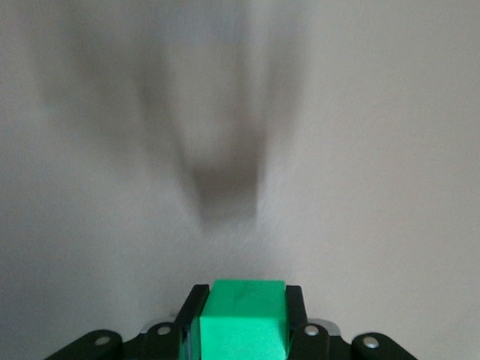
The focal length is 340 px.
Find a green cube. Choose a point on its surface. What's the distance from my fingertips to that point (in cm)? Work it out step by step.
Where the fingertips would meet: at (246, 319), depth: about 16.4 cm
Green cube: at (243, 320), depth: about 12.1 cm
Forward = object depth - fingertip depth = 12.1 - 16.4 = -4.3 cm
Right of the fingertips: about 0.1 cm
Down from the fingertips: about -1.6 cm
Straight-line distance = sqrt(forward^2 + right^2 + down^2) = sqrt((-4.3)^2 + 0.1^2 + (-1.6)^2) = 4.6 cm
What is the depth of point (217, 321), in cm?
12.2
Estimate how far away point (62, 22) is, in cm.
15.6
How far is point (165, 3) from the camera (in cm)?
15.9
